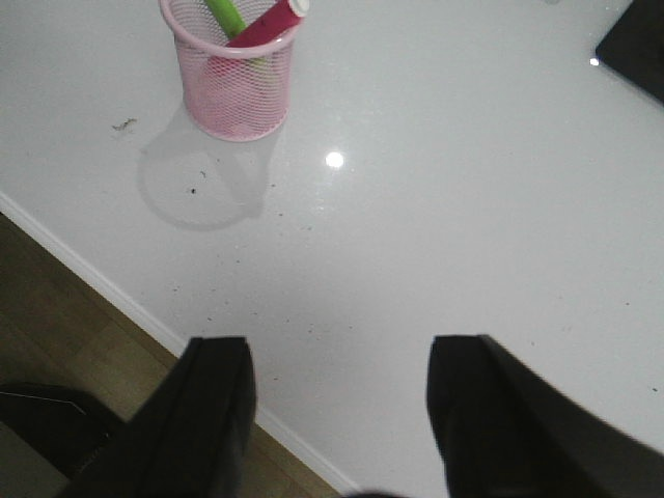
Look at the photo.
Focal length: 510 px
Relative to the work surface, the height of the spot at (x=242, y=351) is 23.0 cm.
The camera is 33.7 cm above the work surface.
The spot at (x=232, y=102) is 4.5 cm above the work surface.
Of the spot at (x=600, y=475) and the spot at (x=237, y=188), the spot at (x=600, y=475) is higher.
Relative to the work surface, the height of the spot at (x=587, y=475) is 26.7 cm.
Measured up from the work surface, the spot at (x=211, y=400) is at 24.0 cm.
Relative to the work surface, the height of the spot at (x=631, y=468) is 26.7 cm.
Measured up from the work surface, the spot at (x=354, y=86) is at 0.0 cm.
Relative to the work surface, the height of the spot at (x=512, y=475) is 25.4 cm.
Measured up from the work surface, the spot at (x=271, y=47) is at 9.9 cm.
